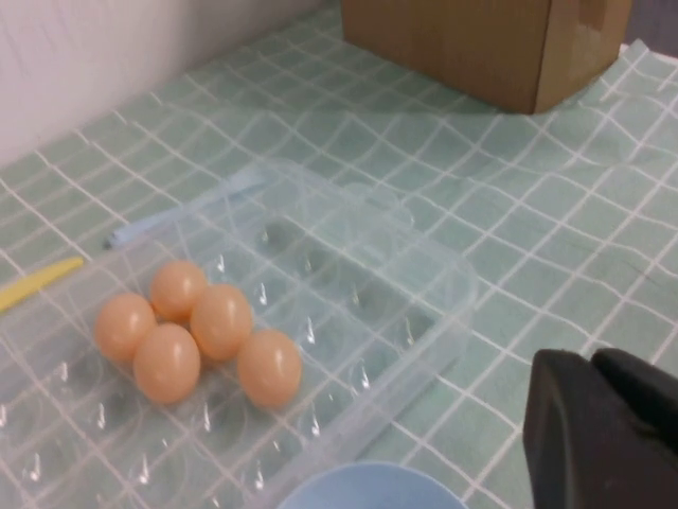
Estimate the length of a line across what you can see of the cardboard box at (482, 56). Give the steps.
Real size ≈ 26.3 cm
Opposite edges: (381, 56), (617, 56)
Size in the image = 617 - 381 = 236 px
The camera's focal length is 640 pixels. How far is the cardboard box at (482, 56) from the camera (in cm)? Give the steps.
Depth = focal length × real size / size in the image = 640 × 26.3 / 236 = 71.3 cm
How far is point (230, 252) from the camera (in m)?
0.547
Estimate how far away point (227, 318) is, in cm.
44.2
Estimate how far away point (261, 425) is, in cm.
42.2
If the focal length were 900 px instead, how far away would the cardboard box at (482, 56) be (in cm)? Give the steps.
Depth = focal length × real size / size in the image = 900 × 26.3 / 236 = 100.3 cm
